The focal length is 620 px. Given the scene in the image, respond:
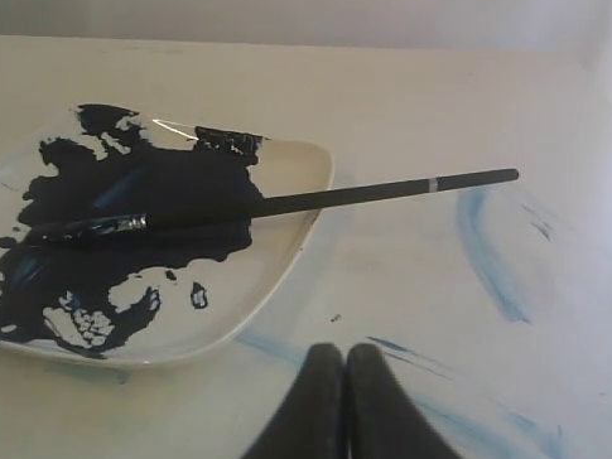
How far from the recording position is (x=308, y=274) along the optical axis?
1.271ft

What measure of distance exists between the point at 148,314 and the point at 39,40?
491mm

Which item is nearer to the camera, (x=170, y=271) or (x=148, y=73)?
(x=170, y=271)

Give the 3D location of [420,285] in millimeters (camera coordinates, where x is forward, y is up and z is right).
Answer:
(379, -34, 70)

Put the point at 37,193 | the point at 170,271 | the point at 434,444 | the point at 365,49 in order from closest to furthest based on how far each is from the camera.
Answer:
1. the point at 434,444
2. the point at 170,271
3. the point at 37,193
4. the point at 365,49

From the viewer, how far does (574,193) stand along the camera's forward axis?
0.465m

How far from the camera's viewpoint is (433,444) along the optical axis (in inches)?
3.21

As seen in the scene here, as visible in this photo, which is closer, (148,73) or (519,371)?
(519,371)

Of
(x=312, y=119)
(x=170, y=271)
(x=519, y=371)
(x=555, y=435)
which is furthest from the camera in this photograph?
(x=312, y=119)

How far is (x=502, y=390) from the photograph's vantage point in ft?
1.034

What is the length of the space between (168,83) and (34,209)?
0.233 meters

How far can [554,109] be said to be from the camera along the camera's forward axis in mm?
582

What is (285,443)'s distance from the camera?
84mm

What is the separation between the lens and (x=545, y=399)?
31.1 centimetres

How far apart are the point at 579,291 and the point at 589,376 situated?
2.66 inches

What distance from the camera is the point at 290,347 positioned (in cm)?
33.9

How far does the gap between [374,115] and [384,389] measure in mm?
495

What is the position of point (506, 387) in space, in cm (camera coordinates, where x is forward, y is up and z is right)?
(31.6, -8.1, 10.3)

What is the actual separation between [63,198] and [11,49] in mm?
333

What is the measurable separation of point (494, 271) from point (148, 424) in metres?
0.223

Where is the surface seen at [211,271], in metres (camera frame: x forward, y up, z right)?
(0.382, -0.026, -0.058)

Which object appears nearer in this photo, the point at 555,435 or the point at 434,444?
the point at 434,444

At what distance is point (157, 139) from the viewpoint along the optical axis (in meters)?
0.510
